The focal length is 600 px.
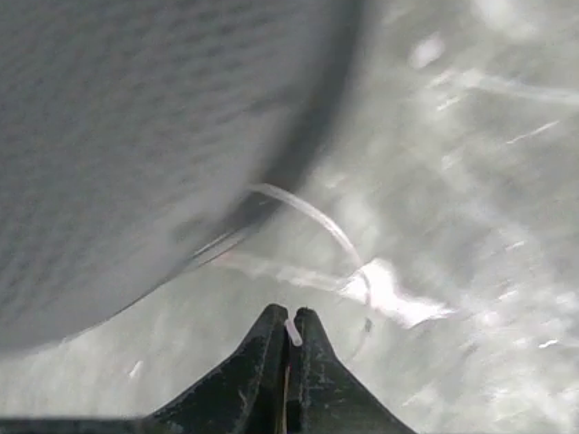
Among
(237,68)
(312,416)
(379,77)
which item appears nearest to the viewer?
(312,416)

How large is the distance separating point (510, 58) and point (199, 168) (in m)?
0.118

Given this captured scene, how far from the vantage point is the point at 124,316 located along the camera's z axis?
0.713 ft

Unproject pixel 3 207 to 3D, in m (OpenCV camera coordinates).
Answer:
(-0.066, -0.002, 0.141)

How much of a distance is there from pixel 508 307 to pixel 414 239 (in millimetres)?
42

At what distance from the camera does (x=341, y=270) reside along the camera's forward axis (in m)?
0.208

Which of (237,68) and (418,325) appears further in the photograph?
(418,325)

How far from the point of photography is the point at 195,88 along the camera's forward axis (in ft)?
0.442

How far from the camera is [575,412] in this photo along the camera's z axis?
207mm

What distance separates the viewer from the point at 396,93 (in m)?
0.200

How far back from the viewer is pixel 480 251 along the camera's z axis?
0.667 ft

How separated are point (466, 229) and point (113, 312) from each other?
4.72 inches

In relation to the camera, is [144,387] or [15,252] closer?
[15,252]

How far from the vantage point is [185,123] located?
136 millimetres

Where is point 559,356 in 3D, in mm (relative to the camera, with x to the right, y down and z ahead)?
(96, 50, 205)

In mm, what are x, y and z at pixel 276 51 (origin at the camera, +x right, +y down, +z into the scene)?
(-3, -36, 133)

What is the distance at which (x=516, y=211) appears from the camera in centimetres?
20.1

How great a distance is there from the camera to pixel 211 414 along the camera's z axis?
8.1 centimetres

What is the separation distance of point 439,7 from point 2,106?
0.135m

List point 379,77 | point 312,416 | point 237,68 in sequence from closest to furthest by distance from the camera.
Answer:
1. point 312,416
2. point 237,68
3. point 379,77

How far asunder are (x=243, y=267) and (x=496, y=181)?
0.093 metres

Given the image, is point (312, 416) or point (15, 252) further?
point (15, 252)

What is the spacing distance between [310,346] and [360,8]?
0.128 meters
